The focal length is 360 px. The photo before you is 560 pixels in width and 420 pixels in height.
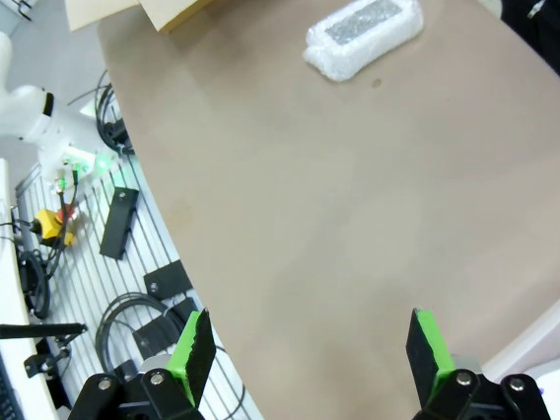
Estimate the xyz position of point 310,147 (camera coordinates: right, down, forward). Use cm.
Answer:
(3.9, -8.2, 46.3)

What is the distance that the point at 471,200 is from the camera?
1.265 feet

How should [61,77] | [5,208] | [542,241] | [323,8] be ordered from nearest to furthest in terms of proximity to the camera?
1. [542,241]
2. [323,8]
3. [5,208]
4. [61,77]

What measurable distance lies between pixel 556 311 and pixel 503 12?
597 mm

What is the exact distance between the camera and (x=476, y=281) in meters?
0.36

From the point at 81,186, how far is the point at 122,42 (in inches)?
13.57

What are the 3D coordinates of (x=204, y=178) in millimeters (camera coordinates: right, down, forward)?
(-107, -44, 501)

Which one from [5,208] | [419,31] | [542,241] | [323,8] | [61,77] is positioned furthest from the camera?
[61,77]

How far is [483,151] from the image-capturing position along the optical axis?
0.39m

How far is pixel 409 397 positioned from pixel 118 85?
27.43 inches

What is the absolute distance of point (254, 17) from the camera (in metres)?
0.55

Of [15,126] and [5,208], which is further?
[5,208]

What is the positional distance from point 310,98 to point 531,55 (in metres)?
0.34

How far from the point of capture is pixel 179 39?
59.0 centimetres

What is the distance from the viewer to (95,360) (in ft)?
2.18

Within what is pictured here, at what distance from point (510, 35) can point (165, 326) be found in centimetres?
75.7

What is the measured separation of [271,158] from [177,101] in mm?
205

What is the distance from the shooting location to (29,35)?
2720 mm

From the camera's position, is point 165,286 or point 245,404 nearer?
point 245,404

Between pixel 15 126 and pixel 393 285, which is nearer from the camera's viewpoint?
pixel 393 285

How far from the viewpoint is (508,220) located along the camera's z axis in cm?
36.6

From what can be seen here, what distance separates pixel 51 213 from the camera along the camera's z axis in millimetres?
718

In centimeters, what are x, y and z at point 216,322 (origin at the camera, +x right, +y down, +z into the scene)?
(-8.3, 14.6, 44.7)
